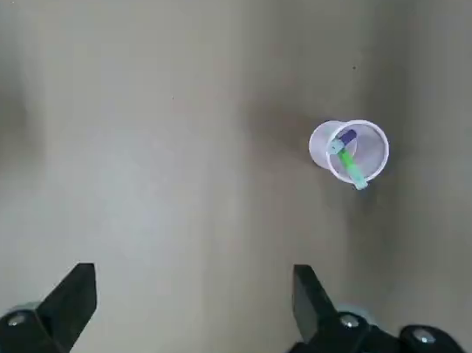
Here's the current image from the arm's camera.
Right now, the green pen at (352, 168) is 381 millimeters from the gripper tips.
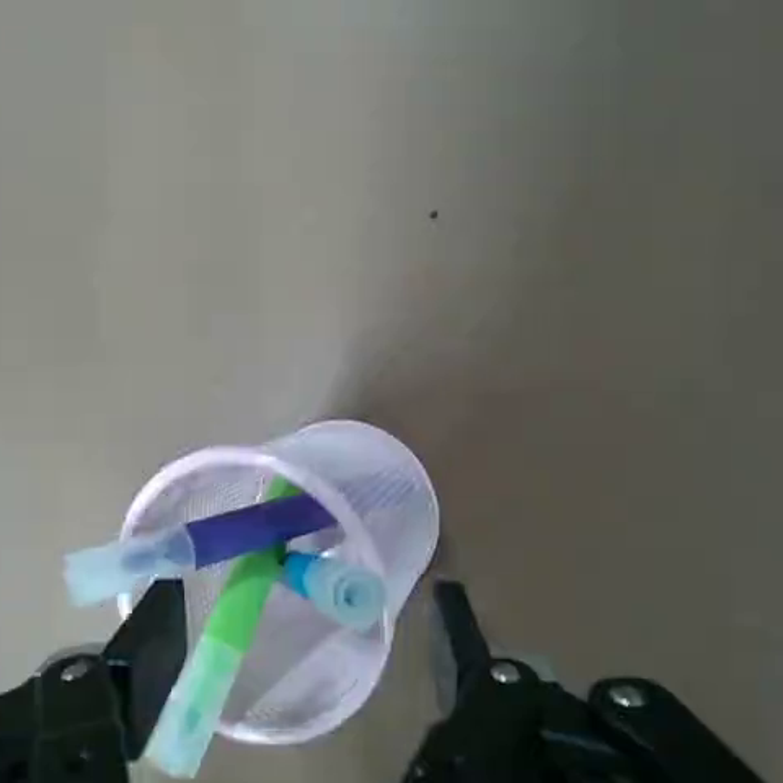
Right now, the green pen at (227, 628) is 55 millimeters from the gripper tips.
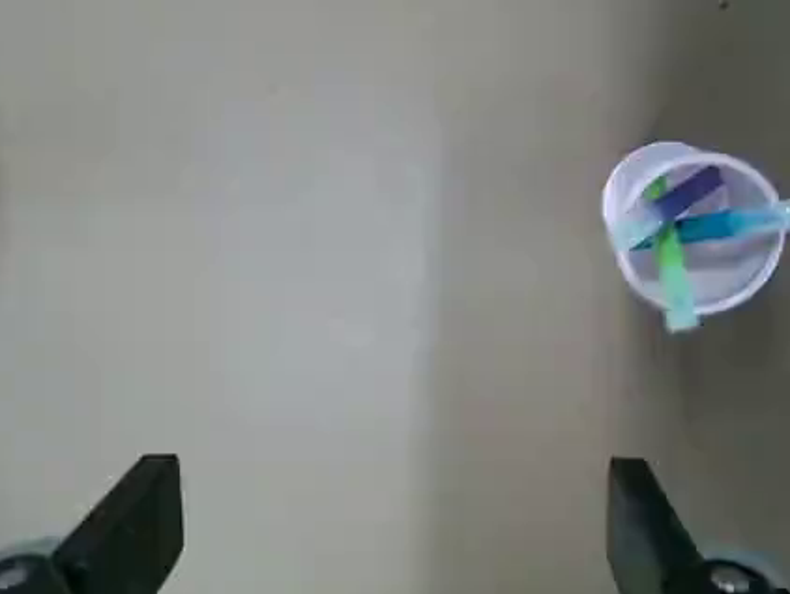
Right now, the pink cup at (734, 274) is 318 millimeters from the gripper tips.
